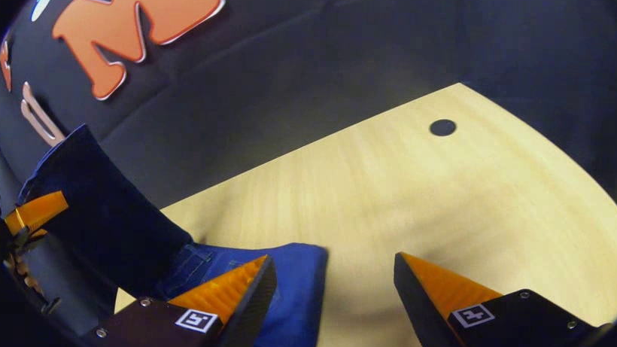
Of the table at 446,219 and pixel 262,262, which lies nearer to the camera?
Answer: pixel 262,262
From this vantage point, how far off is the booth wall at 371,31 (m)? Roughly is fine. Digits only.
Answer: 0.36
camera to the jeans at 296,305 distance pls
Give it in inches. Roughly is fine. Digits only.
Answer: 11
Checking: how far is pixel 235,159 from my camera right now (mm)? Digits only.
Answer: 601
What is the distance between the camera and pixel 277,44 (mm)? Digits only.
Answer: 371
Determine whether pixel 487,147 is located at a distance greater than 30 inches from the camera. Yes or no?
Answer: No
